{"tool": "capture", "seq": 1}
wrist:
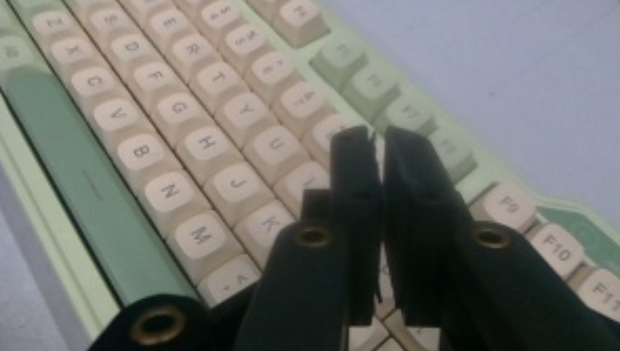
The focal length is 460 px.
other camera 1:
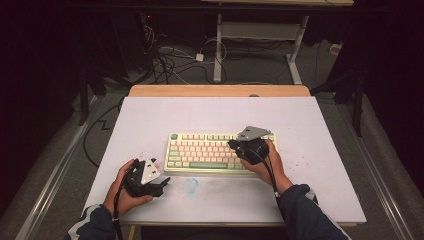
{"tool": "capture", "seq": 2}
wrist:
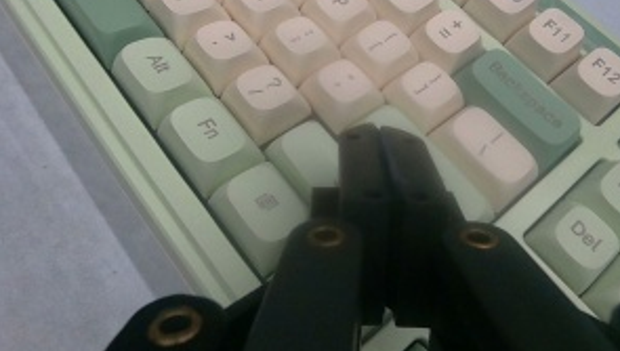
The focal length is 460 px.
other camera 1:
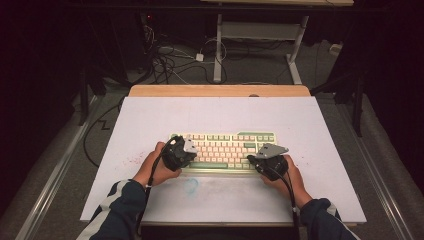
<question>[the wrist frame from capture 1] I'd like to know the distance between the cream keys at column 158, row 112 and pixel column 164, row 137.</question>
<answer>0.4 inches</answer>
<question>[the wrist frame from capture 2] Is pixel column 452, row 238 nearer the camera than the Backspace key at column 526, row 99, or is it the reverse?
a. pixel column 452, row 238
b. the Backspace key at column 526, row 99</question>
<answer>a</answer>
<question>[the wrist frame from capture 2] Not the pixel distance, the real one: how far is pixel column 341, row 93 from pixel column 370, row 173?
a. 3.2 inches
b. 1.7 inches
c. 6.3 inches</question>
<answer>b</answer>
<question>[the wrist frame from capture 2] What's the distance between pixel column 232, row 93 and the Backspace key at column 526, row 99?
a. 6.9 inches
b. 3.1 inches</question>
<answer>b</answer>
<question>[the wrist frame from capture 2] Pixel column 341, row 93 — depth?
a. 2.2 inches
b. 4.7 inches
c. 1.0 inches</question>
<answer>b</answer>
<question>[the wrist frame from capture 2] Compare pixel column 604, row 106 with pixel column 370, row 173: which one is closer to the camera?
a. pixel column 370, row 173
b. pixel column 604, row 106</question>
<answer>a</answer>
